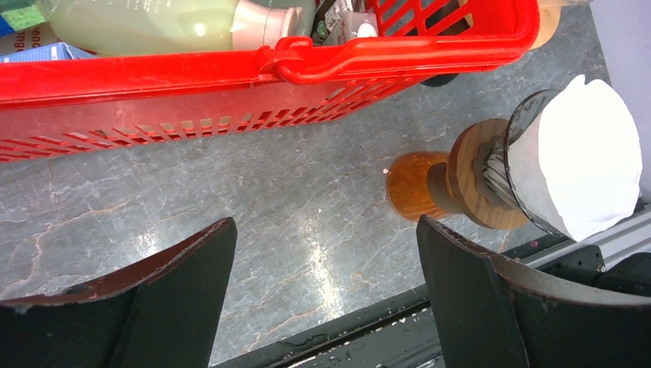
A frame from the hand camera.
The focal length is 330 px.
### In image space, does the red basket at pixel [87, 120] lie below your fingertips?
No.

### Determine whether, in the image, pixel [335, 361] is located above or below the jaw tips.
Below.

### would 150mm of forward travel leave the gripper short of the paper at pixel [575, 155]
No.

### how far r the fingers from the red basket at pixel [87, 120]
158mm.

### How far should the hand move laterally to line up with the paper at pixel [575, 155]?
Right: 162mm.

